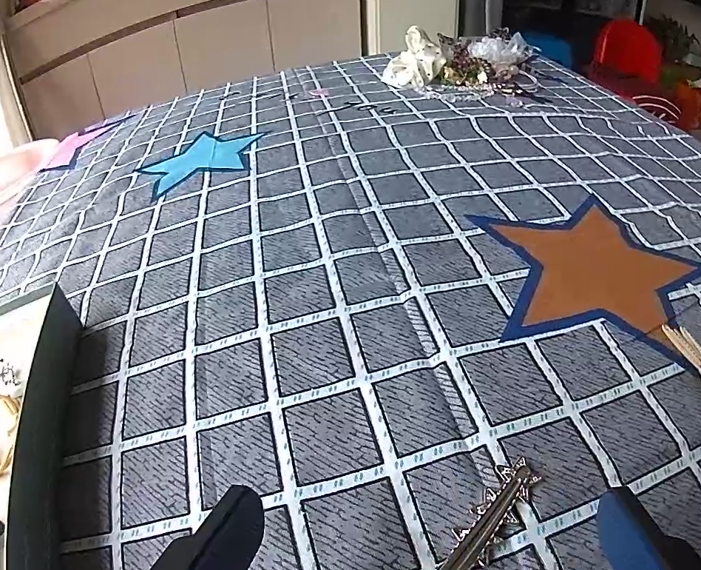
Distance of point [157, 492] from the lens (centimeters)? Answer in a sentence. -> I'd estimate 16.0 centimetres.
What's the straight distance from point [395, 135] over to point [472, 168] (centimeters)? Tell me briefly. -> Roughly 8.6 centimetres in a straight line.
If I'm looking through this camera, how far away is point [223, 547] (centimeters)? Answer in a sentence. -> The camera is 8.3 centimetres from point [223, 547].
